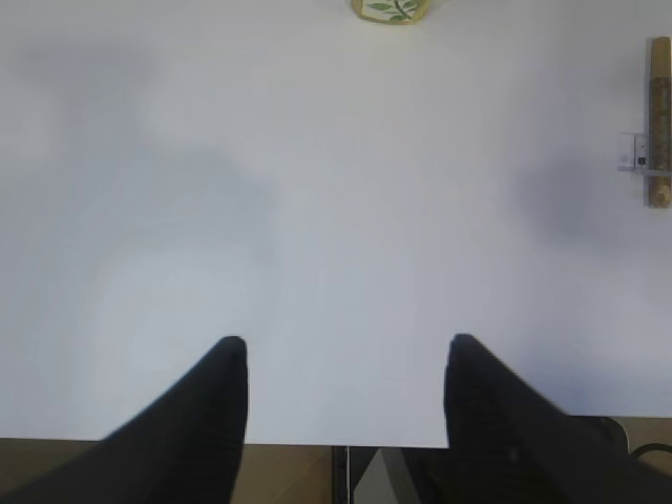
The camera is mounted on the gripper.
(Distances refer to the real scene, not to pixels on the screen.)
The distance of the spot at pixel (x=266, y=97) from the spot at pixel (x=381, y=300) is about 7 inches.
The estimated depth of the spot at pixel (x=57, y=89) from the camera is 15 inches.
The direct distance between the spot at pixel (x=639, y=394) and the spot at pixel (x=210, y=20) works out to 17 inches.
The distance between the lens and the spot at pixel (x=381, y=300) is 15 inches.
